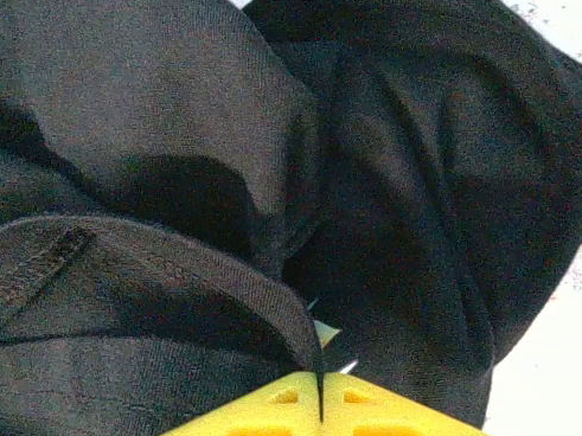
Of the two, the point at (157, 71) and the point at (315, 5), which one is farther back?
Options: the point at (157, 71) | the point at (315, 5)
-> the point at (315, 5)
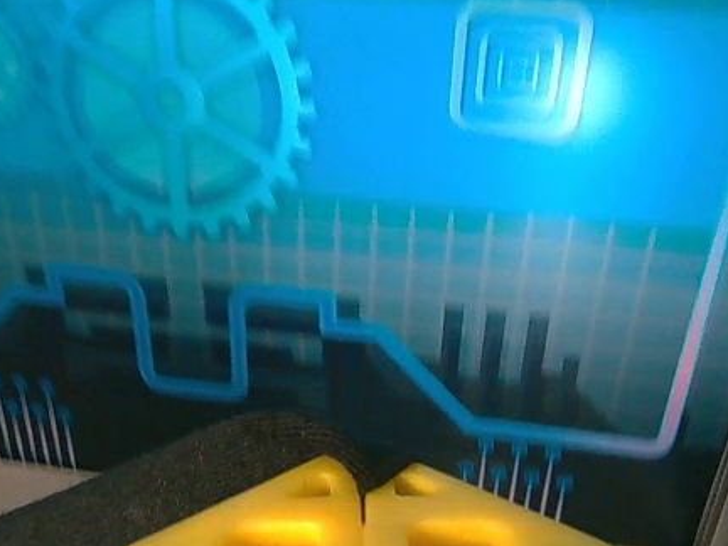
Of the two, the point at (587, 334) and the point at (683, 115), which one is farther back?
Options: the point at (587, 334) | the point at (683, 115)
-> the point at (587, 334)
